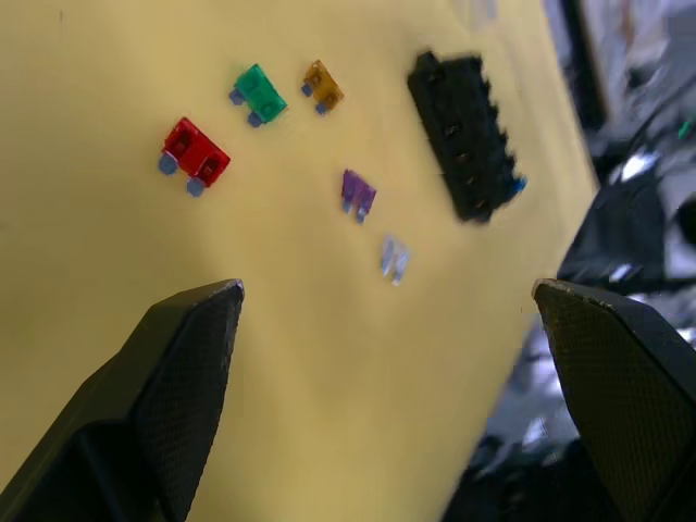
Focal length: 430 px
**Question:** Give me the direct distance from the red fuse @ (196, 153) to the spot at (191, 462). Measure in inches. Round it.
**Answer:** 4

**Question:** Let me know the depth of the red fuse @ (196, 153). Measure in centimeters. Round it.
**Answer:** 13

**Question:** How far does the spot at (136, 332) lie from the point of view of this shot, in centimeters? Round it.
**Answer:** 7

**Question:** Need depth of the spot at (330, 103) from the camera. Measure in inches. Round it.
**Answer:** 7

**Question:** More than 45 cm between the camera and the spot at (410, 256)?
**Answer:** no

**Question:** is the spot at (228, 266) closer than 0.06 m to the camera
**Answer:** no

